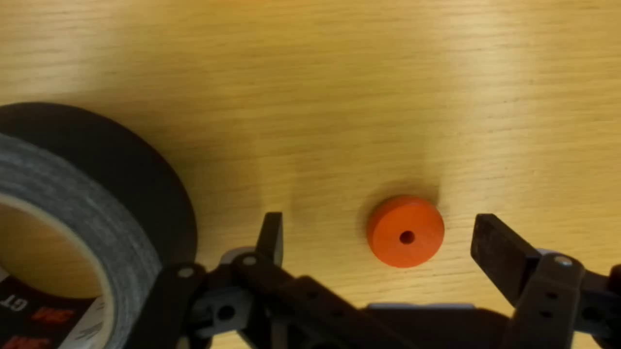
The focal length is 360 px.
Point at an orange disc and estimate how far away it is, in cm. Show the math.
Position in the image: (406, 224)
Edges: (367, 231), (444, 231)
Span in pixels = 444 - 367 = 77 px
Actual span: about 3.8 cm
Depth = focal length * actual span / span in pixels = 360 * 3.8 / 77 = 17.8 cm
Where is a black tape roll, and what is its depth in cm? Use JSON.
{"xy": [85, 173], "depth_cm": 11.4}
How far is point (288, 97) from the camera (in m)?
0.16
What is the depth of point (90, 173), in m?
0.12
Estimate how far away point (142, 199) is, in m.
0.13
